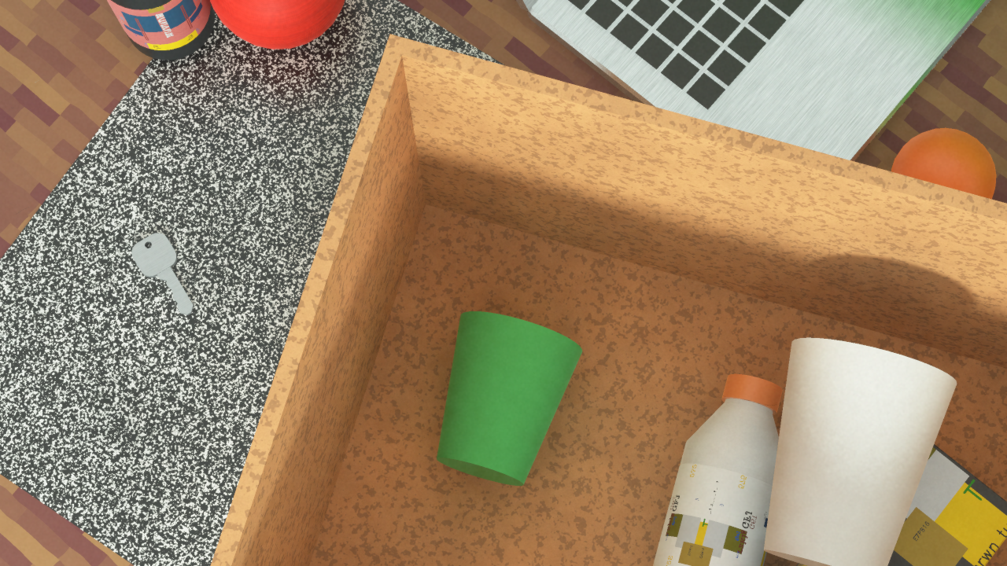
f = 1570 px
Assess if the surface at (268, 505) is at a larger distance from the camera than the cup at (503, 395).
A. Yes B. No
B.
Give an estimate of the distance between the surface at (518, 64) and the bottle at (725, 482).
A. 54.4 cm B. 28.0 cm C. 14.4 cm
B.
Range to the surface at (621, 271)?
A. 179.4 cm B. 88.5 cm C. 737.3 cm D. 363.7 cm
B.
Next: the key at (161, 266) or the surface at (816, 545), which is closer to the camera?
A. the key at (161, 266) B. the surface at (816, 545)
B.
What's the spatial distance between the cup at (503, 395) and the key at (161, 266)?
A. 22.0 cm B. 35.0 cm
A.
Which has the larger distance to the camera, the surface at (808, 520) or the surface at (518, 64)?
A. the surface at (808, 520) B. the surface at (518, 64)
B.
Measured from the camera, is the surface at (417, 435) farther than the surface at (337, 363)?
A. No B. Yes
B.
